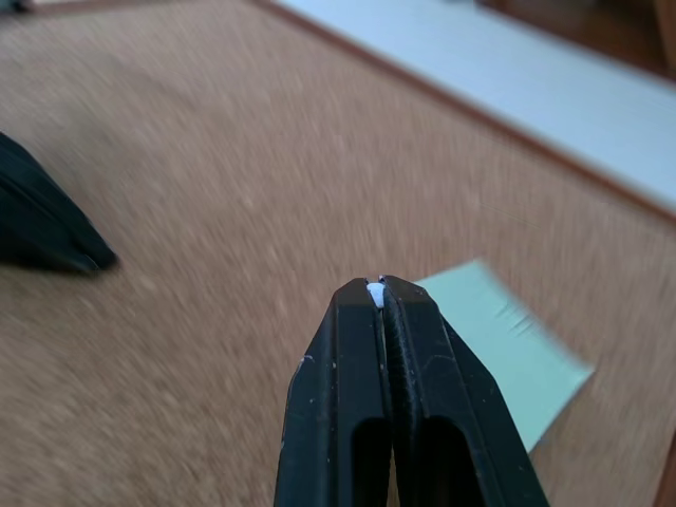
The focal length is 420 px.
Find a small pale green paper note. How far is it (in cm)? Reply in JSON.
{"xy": [506, 350], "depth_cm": 13.5}
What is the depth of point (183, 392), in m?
0.112
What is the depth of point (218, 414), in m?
0.109
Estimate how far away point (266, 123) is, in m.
0.206
